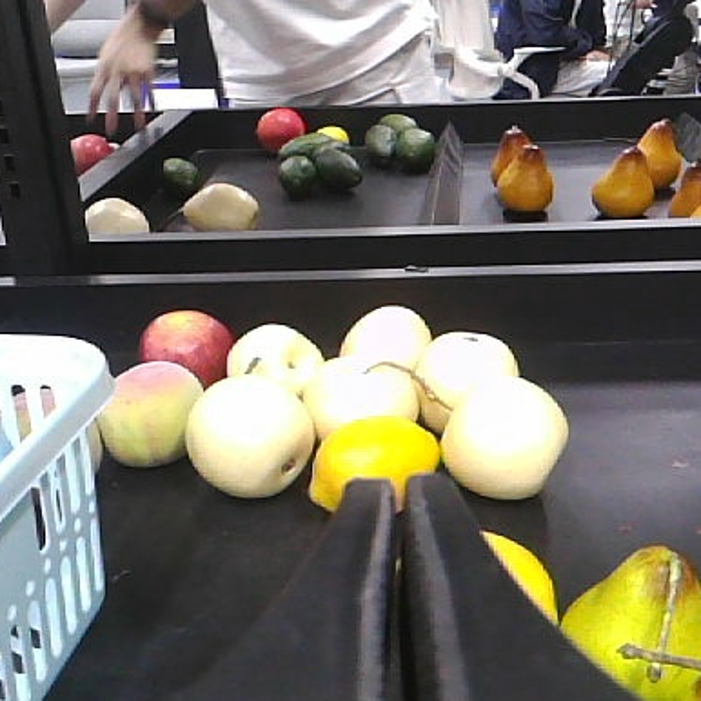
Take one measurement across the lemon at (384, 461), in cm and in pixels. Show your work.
Physical size ≈ 8.2 cm
Opposite edges: (312, 464), (437, 460)
Size in pixels = √((437 − 312)² + (464 − 460)²) = 125 px
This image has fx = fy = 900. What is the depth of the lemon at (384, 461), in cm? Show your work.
Distance = focal length × physical size / size in pixels = 900 × 8.2 / 125 = 59.0 cm
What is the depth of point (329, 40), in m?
1.669
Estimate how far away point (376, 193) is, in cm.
132.7
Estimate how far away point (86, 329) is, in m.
0.848
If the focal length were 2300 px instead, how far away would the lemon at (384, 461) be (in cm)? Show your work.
Distance = focal length × physical size / size in pixels = 2300 × 8.2 / 125 = 150.9 cm
